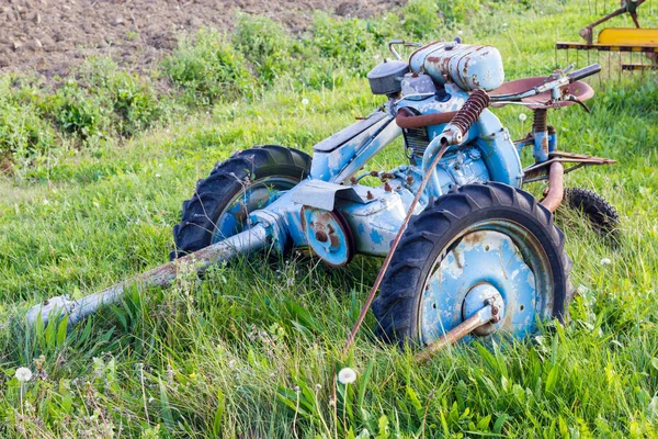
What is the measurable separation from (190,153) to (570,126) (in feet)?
9.85

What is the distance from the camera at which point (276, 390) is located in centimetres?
477

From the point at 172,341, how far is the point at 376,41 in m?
12.1

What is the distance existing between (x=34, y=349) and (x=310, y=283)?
1351 mm

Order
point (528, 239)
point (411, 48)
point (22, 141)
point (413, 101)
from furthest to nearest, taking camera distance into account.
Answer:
point (411, 48) → point (22, 141) → point (413, 101) → point (528, 239)

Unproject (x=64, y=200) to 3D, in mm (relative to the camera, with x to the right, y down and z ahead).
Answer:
(-1836, -133, 10320)

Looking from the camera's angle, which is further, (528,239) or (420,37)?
(420,37)

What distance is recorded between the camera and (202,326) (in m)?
5.86

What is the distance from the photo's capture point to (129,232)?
859 centimetres

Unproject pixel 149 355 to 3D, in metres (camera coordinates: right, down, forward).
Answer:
(-0.70, 0.53, 5.78)

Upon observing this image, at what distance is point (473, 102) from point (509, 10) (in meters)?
15.2

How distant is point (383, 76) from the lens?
6922mm

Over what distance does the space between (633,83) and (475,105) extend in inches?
264

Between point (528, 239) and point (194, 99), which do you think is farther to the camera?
point (194, 99)

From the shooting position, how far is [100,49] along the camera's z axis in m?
17.7

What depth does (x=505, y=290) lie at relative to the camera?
5531 millimetres

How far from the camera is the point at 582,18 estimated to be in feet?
58.4

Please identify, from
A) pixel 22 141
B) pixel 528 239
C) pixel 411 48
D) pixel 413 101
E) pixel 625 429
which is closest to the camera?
pixel 625 429

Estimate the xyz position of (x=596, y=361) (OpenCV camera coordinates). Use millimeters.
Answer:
(923, 491, 5145)

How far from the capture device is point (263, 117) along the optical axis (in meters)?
12.9

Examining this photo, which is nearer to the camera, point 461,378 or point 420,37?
point 461,378

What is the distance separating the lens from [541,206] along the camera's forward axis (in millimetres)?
5547

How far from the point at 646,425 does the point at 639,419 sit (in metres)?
0.24
